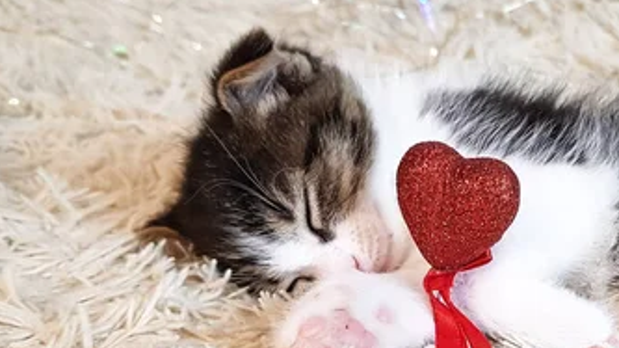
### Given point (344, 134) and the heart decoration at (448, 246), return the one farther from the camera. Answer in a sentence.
Given point (344, 134) and the heart decoration at (448, 246), the farther one from the lens is point (344, 134).

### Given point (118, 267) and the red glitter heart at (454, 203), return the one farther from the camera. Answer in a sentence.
Given point (118, 267) and the red glitter heart at (454, 203), the farther one from the lens is point (118, 267).

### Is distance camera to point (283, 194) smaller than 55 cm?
yes

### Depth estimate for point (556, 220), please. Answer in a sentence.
In this image, the depth of point (556, 220) is roughly 37 cm.

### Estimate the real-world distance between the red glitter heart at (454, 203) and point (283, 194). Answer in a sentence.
The distance separating the red glitter heart at (454, 203) and point (283, 194) is roughly 9 cm.

